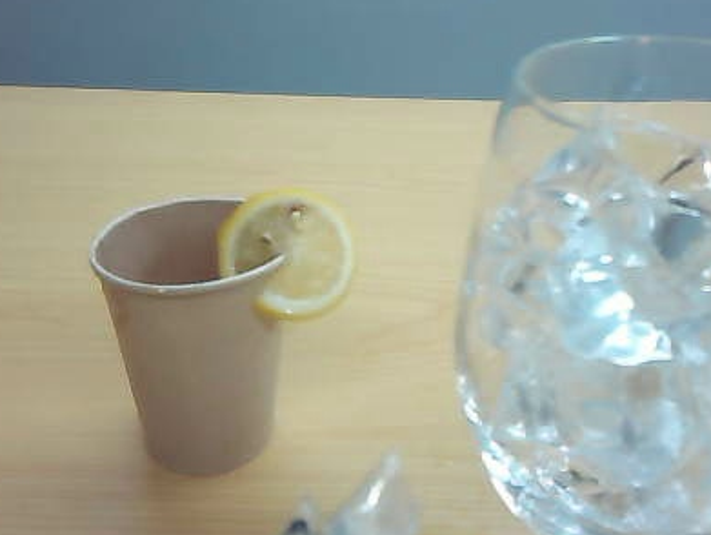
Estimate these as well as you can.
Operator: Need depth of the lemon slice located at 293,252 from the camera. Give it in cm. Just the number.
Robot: 30.3
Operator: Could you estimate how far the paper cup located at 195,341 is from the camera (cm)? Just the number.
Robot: 29.6
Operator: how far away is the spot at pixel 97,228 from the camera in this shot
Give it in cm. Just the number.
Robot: 52.6
